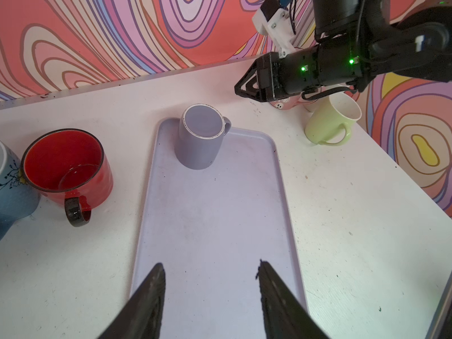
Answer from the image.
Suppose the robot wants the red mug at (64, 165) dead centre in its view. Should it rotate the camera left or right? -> left
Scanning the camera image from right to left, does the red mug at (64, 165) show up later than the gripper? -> yes
